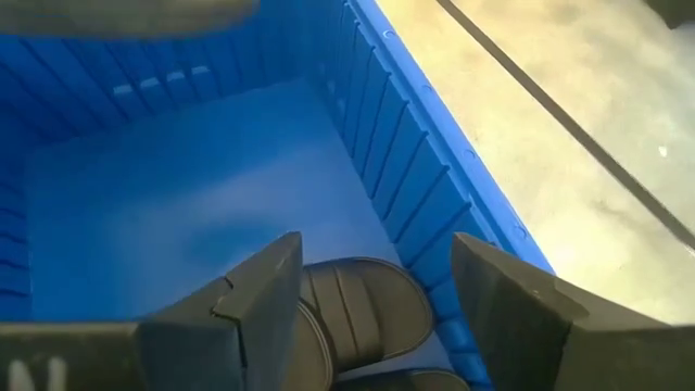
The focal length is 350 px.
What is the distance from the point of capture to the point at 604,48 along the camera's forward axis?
1897mm

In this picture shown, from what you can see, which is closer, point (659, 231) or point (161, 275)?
point (161, 275)

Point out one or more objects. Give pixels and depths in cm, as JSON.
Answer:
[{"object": "slide", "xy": [358, 299], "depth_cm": 33.2}]

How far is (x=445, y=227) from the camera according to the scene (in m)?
0.281

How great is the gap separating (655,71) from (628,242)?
1.082m

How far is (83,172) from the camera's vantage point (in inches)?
17.12

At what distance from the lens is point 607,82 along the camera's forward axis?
1788mm

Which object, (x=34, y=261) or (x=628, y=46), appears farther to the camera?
(x=628, y=46)

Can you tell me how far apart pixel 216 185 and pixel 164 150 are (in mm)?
88

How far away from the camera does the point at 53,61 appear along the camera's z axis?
0.369 m

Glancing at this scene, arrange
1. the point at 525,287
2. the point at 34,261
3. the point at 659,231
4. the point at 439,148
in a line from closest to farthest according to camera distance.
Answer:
the point at 525,287 → the point at 439,148 → the point at 34,261 → the point at 659,231

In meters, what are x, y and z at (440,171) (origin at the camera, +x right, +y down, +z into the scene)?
(0.070, -0.017, 0.261)

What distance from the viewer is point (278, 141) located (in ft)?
1.536

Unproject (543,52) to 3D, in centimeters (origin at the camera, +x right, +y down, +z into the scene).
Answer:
(105.4, -75.0, 185.1)

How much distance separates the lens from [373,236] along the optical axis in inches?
16.56

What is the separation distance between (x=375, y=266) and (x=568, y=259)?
1.315 metres

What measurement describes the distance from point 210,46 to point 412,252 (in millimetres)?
341

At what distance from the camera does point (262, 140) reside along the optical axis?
1.534 ft
